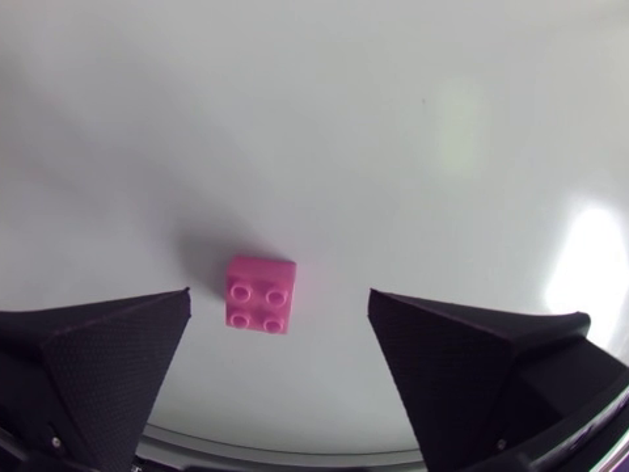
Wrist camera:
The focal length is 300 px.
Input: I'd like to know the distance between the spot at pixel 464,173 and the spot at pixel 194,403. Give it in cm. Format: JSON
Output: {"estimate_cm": 23.2}
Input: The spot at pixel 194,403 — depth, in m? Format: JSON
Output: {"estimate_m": 0.186}
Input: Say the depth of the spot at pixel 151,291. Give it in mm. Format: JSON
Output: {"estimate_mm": 154}
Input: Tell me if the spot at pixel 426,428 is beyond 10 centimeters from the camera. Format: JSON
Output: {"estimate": false}
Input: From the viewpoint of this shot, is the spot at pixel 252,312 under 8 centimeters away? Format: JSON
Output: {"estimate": false}
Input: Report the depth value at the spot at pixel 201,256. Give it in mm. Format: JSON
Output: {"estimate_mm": 147}
